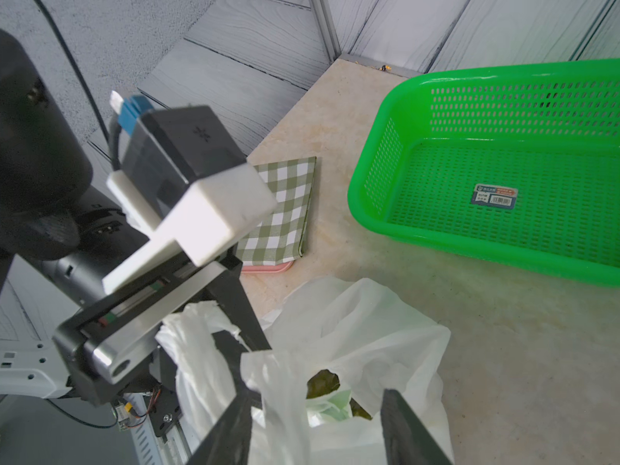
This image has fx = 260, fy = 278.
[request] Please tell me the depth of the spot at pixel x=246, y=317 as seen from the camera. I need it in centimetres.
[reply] That's 14.5 centimetres.
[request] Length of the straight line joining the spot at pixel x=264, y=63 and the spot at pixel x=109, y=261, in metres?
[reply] Around 0.618 metres.
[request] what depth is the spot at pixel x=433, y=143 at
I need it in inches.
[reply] 18.0 inches, roughly.
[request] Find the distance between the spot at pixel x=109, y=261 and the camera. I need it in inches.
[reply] 5.7 inches.
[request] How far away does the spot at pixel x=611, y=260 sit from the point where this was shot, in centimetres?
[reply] Roughly 29.1 centimetres.
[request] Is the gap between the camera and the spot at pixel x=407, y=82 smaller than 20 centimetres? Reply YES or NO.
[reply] NO
